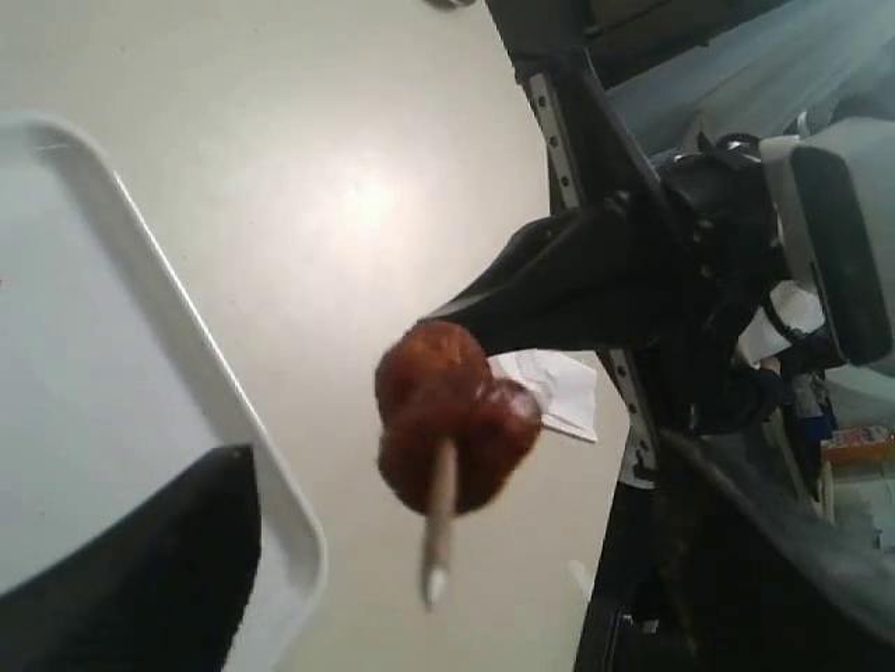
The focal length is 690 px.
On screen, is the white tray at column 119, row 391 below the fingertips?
no
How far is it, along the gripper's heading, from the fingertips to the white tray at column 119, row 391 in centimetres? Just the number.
16.2
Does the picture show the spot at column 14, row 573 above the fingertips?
no
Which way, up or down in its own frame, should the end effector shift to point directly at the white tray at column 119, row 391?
down
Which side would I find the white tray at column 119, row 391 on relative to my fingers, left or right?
left
